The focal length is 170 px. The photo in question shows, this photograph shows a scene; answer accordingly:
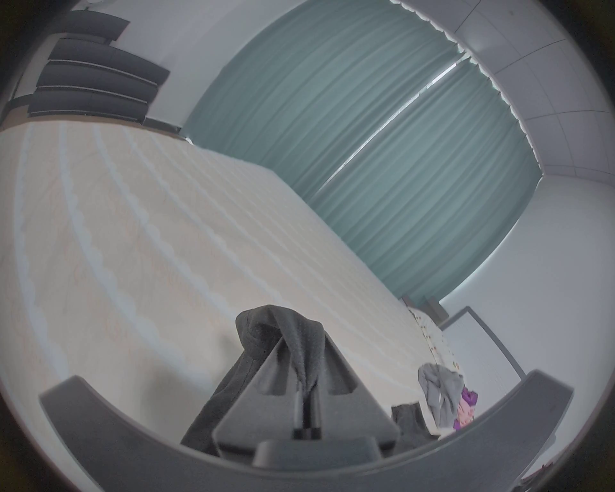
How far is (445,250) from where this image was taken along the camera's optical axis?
4.248 feet

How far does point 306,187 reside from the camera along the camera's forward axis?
135.4 cm

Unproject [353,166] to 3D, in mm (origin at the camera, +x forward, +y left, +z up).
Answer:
(1237, -377, 644)

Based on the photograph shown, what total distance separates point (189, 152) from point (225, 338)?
1.535ft

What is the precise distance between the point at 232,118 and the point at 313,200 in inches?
45.19

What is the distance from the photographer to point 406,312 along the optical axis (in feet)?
3.505

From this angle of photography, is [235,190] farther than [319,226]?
No

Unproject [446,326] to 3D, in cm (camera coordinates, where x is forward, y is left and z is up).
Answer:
(114.6, -128.0, -73.8)

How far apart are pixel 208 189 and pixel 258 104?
58.14 inches

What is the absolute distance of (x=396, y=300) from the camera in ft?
3.450

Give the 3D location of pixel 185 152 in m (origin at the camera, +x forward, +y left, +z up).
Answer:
(0.337, 0.318, 0.244)

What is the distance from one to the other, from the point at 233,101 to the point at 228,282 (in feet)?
6.076

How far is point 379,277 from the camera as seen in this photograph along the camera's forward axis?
1.486 m

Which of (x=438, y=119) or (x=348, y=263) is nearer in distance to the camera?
(x=348, y=263)

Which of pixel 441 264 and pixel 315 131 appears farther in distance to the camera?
pixel 441 264

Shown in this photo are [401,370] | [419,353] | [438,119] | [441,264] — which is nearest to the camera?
[401,370]

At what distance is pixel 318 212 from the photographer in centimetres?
140.2

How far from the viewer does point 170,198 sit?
0.207 m

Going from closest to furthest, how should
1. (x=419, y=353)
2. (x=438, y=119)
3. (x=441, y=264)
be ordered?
1. (x=419, y=353)
2. (x=438, y=119)
3. (x=441, y=264)

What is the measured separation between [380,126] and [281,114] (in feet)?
2.755

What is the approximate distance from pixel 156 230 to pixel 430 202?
5.452 ft

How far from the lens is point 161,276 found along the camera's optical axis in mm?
131

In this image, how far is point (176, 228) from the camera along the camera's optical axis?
0.183m
